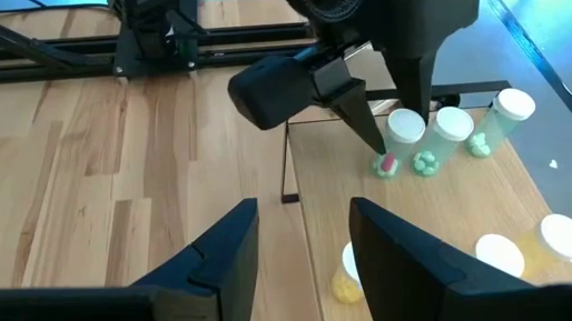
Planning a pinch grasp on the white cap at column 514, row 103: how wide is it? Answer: about 2.7 cm
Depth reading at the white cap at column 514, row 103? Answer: about 26.7 cm
